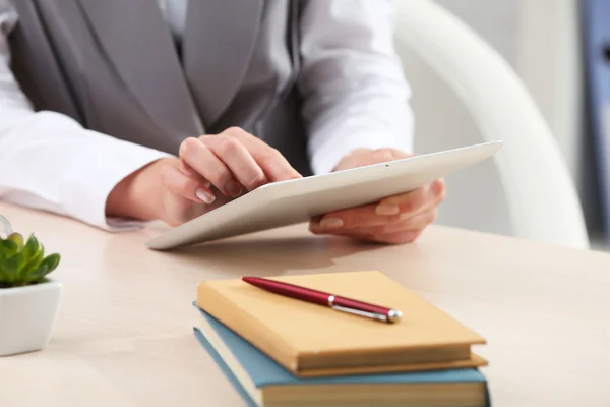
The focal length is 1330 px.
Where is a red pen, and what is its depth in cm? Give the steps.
Position in the image: (325, 299)
Edges: (242, 279), (399, 317)
Size in pixels = sqrt((399 - 242)^2 + (317 - 279)^2) = 162 px
Physical size: about 10.7 cm
Depth = focal length * physical size / size in pixels = 1330 * 10.7 / 162 = 87.8 cm
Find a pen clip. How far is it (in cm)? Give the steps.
Position in the image: (362, 312)
Edges: (331, 306), (387, 318)
Size in pixels = sqrt((387 - 331)^2 + (318 - 306)^2) = 57 px
Physical size: about 3.7 cm
Depth = focal length * physical size / size in pixels = 1330 * 3.7 / 57 = 86.3 cm
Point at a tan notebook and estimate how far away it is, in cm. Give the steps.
Position in the image: (339, 330)
Edges: (198, 305), (483, 342)
Size in pixels = sqrt((483 - 198)^2 + (342 - 305)^2) = 287 px
Physical size: about 18.1 cm
Depth = focal length * physical size / size in pixels = 1330 * 18.1 / 287 = 83.9 cm
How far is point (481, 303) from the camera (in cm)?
108.9
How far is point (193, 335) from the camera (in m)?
0.979
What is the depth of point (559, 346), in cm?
98.0
